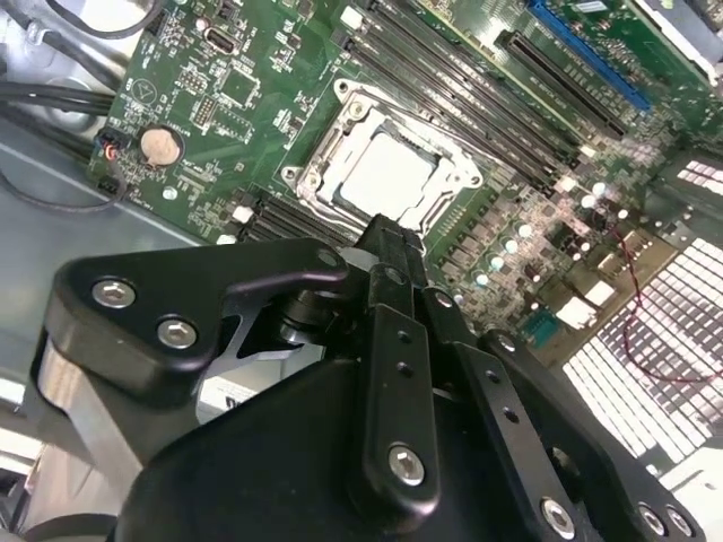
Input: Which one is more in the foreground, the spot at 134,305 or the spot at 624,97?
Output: spot at 134,305
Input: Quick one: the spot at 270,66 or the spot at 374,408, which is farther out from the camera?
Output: spot at 270,66
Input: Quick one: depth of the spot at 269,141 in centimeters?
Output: 25.0
